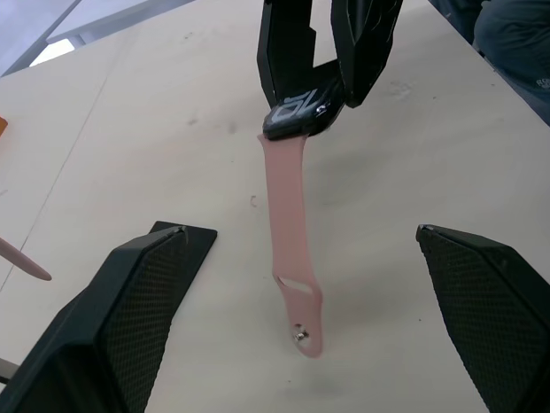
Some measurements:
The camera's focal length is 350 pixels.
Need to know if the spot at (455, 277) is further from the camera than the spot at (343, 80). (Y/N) N
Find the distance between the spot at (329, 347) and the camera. Its depth is about 6.3 in.
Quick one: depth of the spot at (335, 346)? Around 6.3 in.
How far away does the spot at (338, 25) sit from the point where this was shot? Its depth is about 4.6 in.
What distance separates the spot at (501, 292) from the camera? Around 2.6 in.
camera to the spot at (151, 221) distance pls I'd say 10.3 in.
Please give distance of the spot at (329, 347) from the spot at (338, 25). I get 5.3 in.
